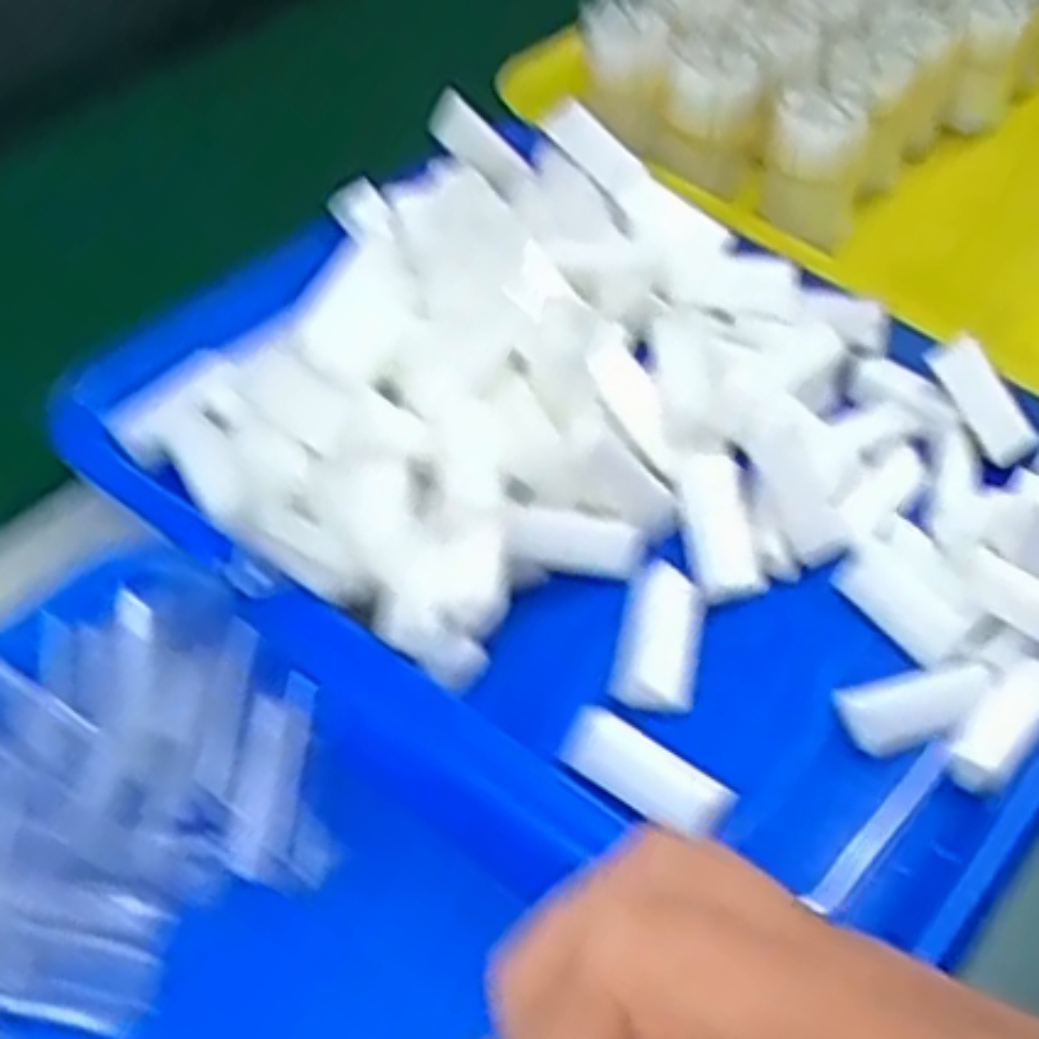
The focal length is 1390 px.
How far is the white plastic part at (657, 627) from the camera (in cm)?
43.6
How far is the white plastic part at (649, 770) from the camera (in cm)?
40.4
